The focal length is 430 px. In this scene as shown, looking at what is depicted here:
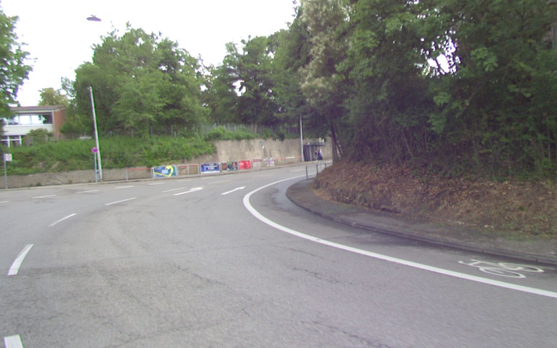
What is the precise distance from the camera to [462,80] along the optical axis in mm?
10489

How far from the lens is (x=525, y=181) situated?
10113 millimetres

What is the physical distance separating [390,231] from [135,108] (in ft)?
133

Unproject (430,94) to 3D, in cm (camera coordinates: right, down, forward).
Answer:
(500, -254, 1364)

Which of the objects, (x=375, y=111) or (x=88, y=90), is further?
(x=88, y=90)

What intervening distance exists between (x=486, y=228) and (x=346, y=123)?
10.7m

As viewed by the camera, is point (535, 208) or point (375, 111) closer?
point (535, 208)

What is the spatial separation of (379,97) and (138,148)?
3320cm

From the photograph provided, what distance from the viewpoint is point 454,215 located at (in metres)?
10.3

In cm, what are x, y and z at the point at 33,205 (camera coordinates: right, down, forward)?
(-914, 113, 1686)

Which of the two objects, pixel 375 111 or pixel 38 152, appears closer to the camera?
pixel 375 111

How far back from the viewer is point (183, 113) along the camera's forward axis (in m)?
46.0

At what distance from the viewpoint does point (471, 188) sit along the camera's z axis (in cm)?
1094

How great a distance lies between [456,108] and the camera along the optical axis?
11.0m

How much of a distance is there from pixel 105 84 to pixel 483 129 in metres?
43.7

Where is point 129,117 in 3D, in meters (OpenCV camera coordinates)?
(-15.36, -5.75, 45.60)

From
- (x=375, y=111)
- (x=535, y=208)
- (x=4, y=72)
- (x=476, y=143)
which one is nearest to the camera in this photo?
(x=535, y=208)

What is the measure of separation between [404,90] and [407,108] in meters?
0.58

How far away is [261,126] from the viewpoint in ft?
212

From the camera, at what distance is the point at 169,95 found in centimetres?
4727

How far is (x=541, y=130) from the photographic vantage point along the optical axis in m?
9.73

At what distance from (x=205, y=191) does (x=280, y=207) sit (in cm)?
825

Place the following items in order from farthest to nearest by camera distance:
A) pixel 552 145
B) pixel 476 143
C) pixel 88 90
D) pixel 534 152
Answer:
pixel 88 90
pixel 476 143
pixel 534 152
pixel 552 145
